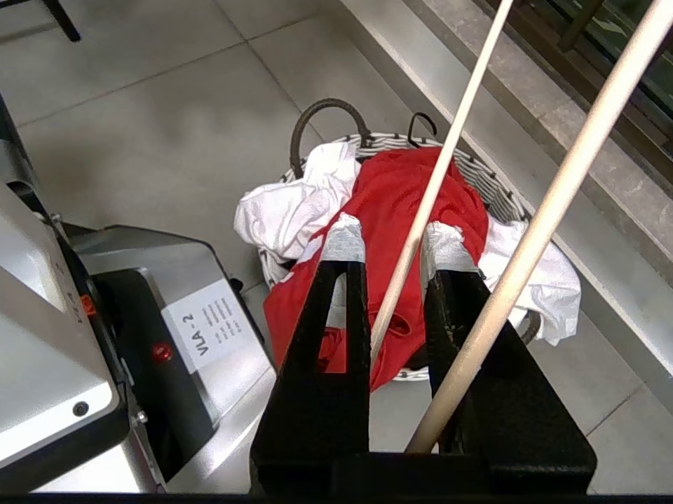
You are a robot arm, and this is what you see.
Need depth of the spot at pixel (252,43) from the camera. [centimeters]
123.4
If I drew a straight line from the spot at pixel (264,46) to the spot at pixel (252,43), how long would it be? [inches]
1.4
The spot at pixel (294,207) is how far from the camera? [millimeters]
642
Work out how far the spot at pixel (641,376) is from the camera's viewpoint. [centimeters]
93.8
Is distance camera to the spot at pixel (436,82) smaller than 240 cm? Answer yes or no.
Yes
